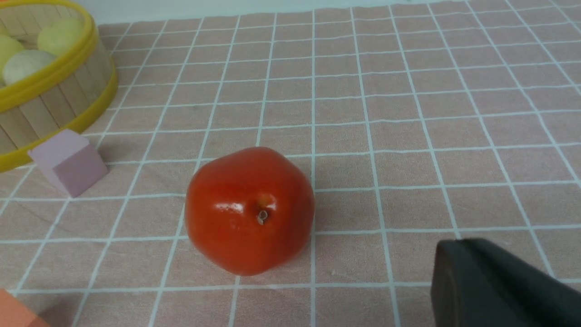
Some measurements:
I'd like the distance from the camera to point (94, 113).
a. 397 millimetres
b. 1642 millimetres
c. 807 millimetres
a

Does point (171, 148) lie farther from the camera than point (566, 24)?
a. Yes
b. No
b

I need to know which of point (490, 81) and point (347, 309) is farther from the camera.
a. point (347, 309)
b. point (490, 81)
b

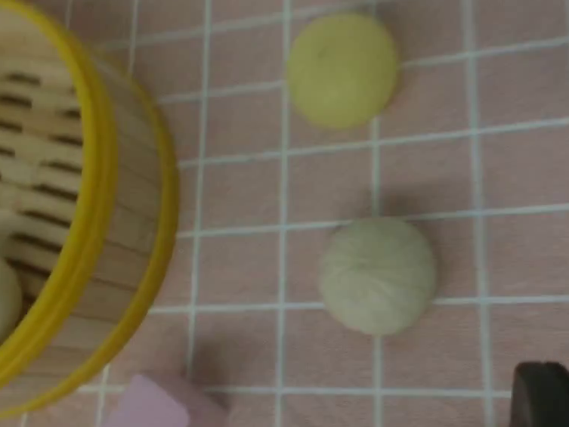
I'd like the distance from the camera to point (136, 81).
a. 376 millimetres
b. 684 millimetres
a

